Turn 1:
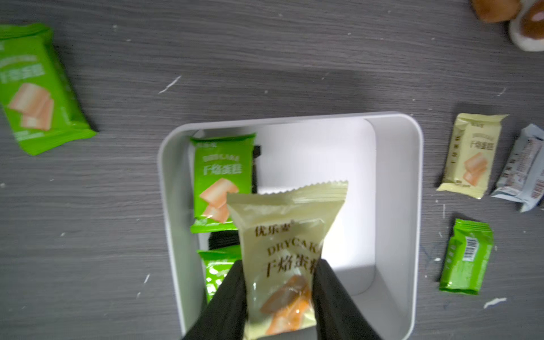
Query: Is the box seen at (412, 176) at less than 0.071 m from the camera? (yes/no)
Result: no
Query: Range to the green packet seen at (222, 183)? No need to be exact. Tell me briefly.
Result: I'd estimate 0.15 m.
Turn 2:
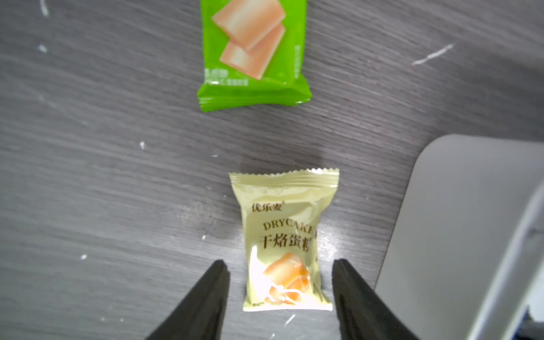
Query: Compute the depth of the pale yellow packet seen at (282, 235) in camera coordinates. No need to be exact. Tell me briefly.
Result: Around 0.10 m.
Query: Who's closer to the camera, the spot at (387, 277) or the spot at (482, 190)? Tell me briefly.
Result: It looks like the spot at (482, 190) is nearer.
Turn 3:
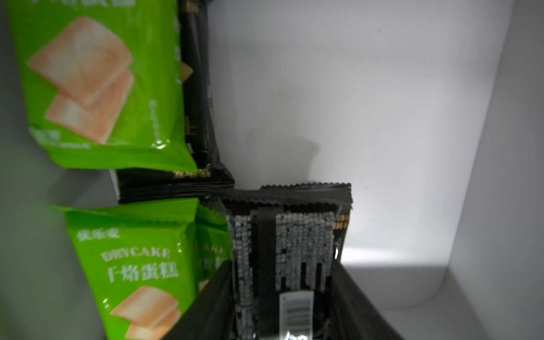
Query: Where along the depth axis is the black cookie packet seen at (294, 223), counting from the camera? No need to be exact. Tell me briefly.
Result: The camera is 0.07 m from the black cookie packet seen at (294, 223).
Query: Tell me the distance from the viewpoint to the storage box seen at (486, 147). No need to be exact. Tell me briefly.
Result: Depth: 0.09 m.
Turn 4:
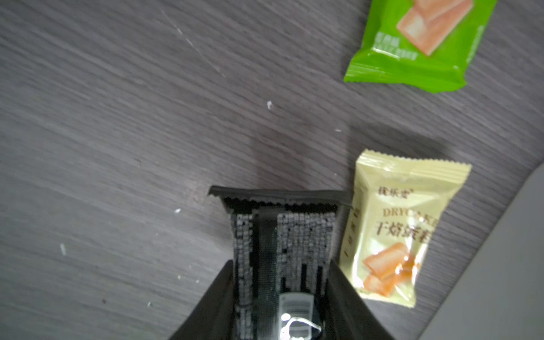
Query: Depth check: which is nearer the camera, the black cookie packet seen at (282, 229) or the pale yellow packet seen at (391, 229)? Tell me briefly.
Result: The black cookie packet sits closer.
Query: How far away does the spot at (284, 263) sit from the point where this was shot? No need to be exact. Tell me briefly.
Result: About 0.07 m from the camera.
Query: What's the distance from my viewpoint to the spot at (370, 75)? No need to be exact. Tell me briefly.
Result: The depth is 0.09 m.
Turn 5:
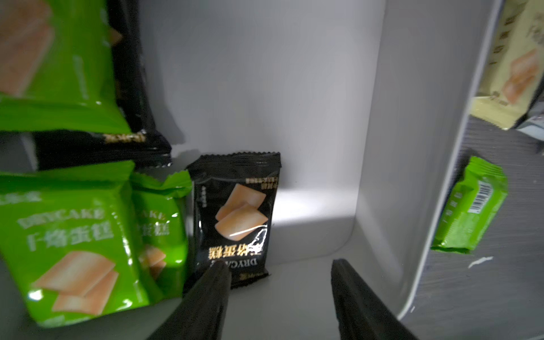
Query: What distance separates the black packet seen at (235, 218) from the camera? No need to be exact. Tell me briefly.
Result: 0.10 m or so.
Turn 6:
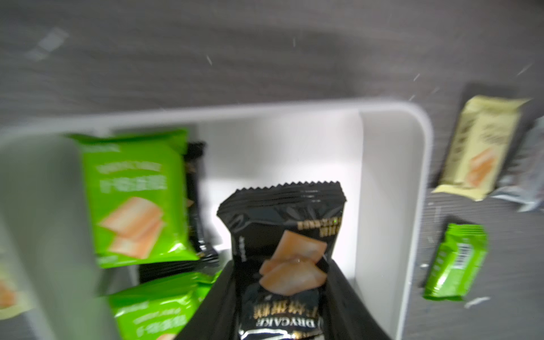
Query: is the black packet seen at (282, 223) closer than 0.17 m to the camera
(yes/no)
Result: yes
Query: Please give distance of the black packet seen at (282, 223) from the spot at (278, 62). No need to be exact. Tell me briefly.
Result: roughly 0.10 m
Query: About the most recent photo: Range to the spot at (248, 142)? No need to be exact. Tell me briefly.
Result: That's 0.13 m.
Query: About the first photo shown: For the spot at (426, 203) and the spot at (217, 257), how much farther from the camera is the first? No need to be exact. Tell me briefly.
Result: The spot at (426, 203) is farther by 0.06 m.
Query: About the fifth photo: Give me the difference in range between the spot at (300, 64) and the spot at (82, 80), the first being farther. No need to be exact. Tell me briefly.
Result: About 0.04 m.
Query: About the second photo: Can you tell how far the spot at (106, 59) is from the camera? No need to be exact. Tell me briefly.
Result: 0.09 m from the camera.
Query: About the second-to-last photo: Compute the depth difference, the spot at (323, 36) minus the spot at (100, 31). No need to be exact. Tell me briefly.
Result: 0.04 m behind.
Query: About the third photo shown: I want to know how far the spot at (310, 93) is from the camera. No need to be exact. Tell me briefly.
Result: Around 0.08 m.
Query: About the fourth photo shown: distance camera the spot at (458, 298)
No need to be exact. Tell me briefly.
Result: Approximately 0.12 m.
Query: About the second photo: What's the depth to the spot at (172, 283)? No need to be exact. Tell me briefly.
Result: It's about 0.12 m away.
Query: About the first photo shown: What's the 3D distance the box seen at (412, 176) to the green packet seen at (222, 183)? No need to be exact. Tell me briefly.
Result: Approximately 0.15 m.
